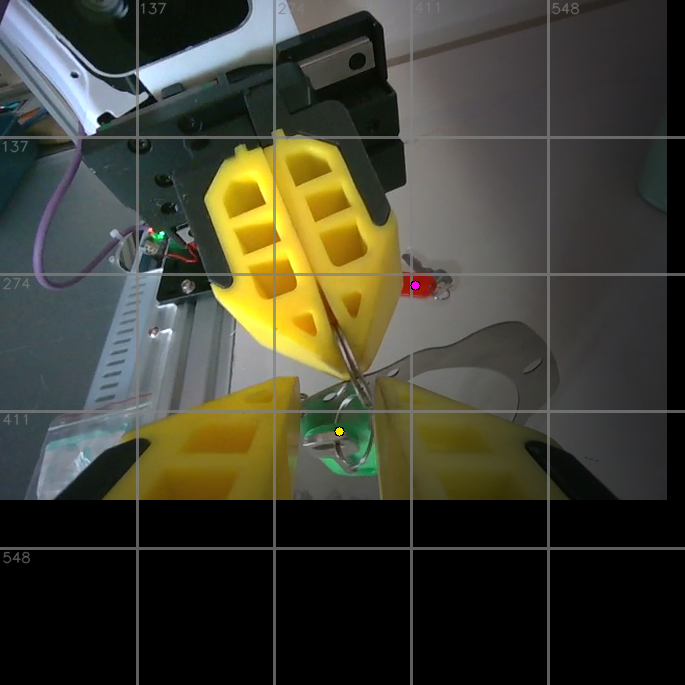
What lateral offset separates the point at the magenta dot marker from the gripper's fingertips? 6.5cm to the right
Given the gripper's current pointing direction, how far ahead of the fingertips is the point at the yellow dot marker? 0.9cm
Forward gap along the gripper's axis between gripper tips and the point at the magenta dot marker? 21.6cm
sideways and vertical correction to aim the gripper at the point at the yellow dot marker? 0.1cm to the right; 2.3cm down
